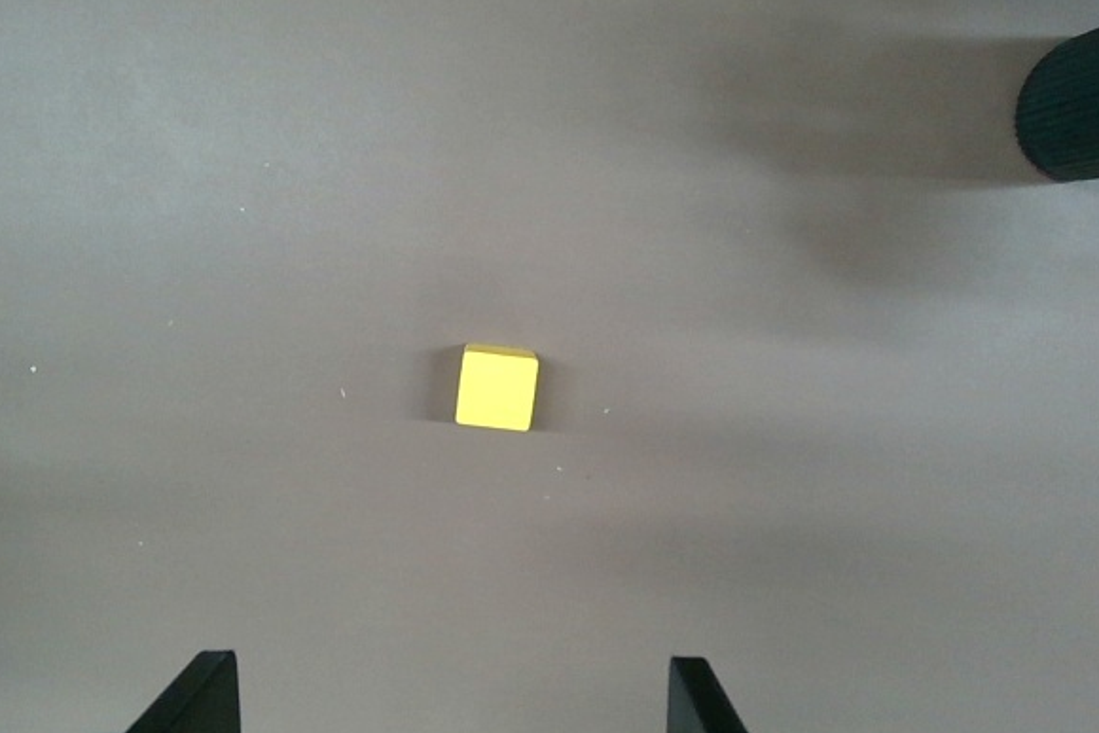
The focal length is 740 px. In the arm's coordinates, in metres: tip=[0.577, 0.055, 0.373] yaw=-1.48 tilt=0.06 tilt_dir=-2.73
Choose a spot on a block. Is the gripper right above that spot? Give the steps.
Block: pixel (497, 389)
Going straight down, the gripper lands at: (477, 412)
Offset right in the picture ≈ 0.013 m
Offset up in the picture ≈ 0.015 m
Picture right, in the arm's axes = (cos(yaw), sin(yaw)) = (cos(-1.48), sin(-1.48)) = (0.091, -0.996)
Picture up, in the arm's axes = (-sin(yaw), cos(yaw)) = (0.996, 0.091)
Move = offset right × picture right + offset up × picture up = 0.013 × (0.091, -0.996) + 0.015 × (0.996, 0.091) = (0.016, -0.012) m
New position = tip + move = (0.577, 0.055) + (0.016, -0.012) = (0.593, 0.043) m
Distance to move = √(0.016² + (-0.012)²) = 0.02000 m
Lined up (within 0.02 m)? 0.02000 ≥ 0.02, so no
